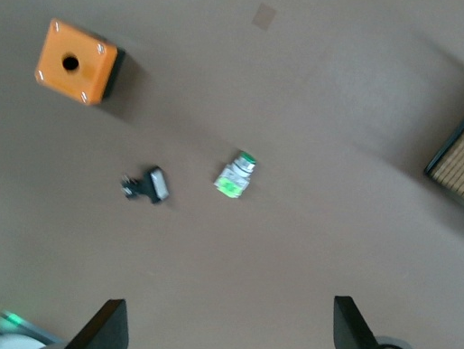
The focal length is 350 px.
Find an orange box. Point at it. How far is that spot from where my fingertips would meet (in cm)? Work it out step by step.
Where the fingertips would meet: pixel (232, 305), depth ≈ 16.4 cm
Orange box: pixel (78, 65), depth ≈ 43.8 cm
Ahead = object depth − fingertip depth = 43.8 − 16.4 = 27.4 cm
Right of the fingertips ≈ -21.2 cm
Down from the fingertips ≈ -19.8 cm
Distance = √(ahead² + right² + down²) = √(27.4² + (-21.2)² + (-19.8)²) = 39.9 cm
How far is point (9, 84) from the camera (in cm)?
49.8
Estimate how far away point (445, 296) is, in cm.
58.2
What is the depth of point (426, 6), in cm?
46.1
